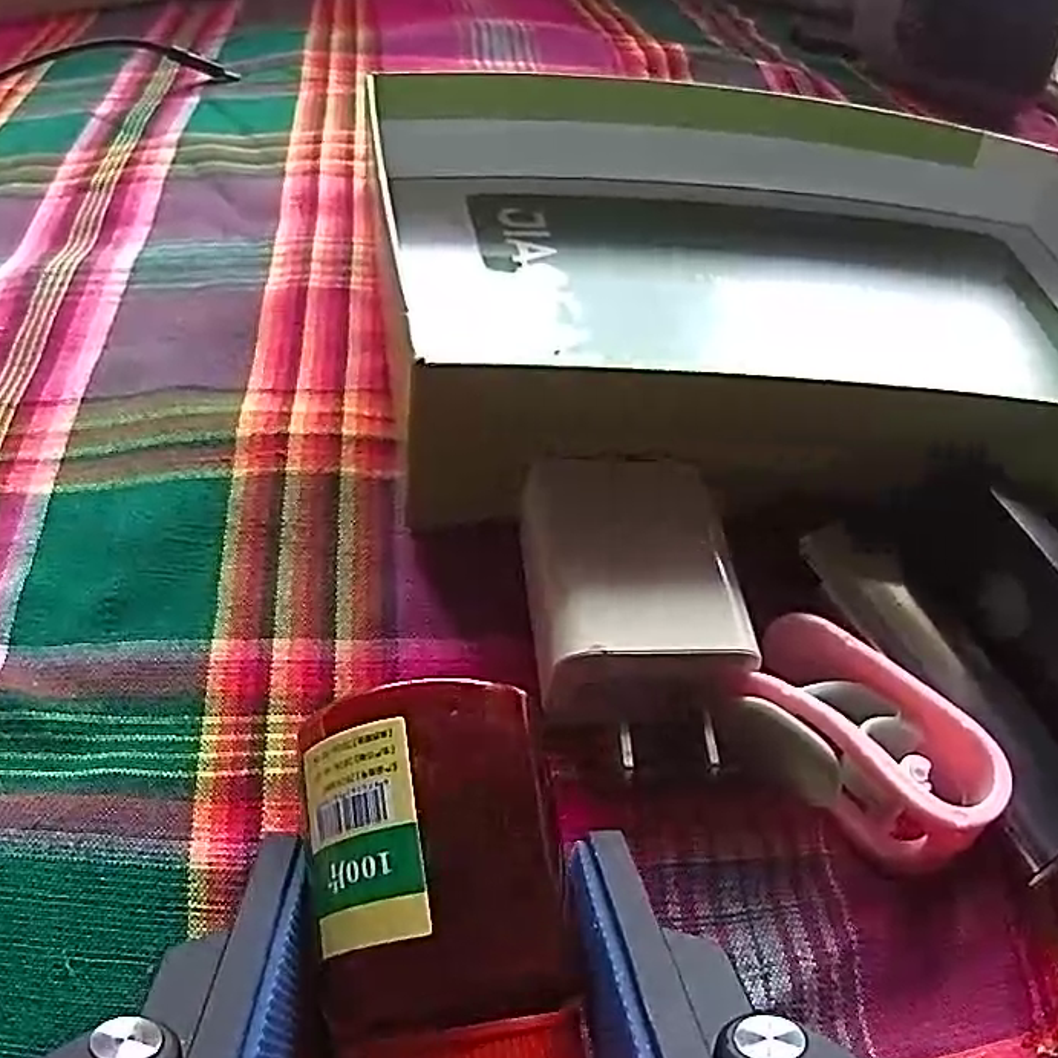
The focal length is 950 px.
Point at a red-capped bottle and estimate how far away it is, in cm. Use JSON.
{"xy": [449, 983], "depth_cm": 9.7}
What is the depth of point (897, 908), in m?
0.130
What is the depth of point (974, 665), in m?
0.148
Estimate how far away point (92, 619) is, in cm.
15.6
